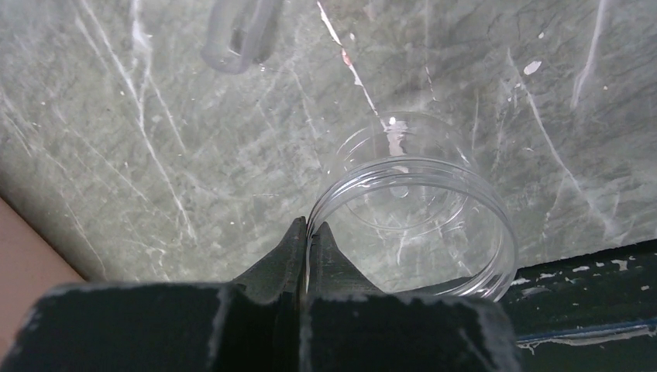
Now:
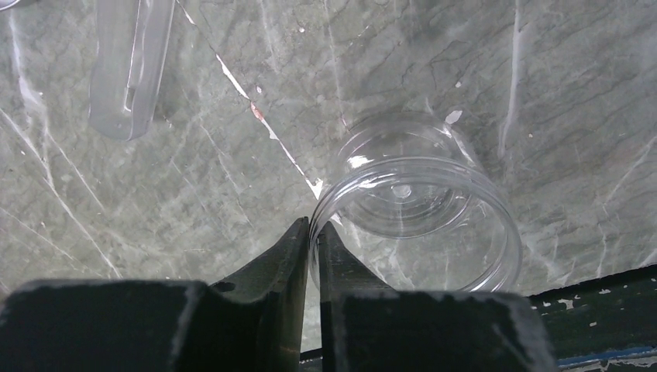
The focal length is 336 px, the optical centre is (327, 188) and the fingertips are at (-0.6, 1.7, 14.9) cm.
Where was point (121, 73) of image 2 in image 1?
[232, 14]
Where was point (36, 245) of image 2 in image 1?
[115, 185]
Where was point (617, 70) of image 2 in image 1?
out of view
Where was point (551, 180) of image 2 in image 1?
[620, 134]
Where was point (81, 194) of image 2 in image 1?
[167, 135]
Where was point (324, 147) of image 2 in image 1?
[404, 94]
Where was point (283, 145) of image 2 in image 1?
[366, 91]
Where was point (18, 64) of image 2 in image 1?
[135, 7]
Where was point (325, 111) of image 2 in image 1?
[411, 59]
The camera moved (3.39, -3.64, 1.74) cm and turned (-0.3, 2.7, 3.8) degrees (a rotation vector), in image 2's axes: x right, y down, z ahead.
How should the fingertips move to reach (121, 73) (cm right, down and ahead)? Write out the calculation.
Match in image 1: (232, 14)
Lens distortion: small
Without the rotation = (232, 14) rotated by (0.3, -2.7, -3.8) degrees = (203, 16)
Parallax in x = 203 − 121 = 82 px
Pixels from centre = 203 − 327 = -124 px
Depth = (focal length × move right − pixels from centre × move ahead) ÷ parallax = (336 × 3.39 − (-124) × 1.74) ÷ 82 = (1139.04 − (-215.76)) ÷ 82 = 1354.8 ÷ 82 = 16.5 cm
Right of the camera ≈ -10.2 cm
Down from the camera ≈ -5.8 cm
Offset = (right, down, depth) − fingertips = (-10.2, -5.8, 16.5) − (-0.6, 1.7, 14.9) = (-9.6, -7.5, 1.6) cm
Is that point where the fingertips would close? no
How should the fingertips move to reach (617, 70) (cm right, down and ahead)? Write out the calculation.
Match in image 1: out of view, so can't triangulate
Depth ≈ 14.0 cm
Right of the camera ≈ 12.3 cm
Down from the camera ≈ -5.0 cm
Offset = (right, down, depth) − fingertips = (12.3, -5.0, 14.0) − (-0.6, 1.7, 14.9) = (12.9, -6.7, -0.9) cm
Is that point where the fingertips would close? no
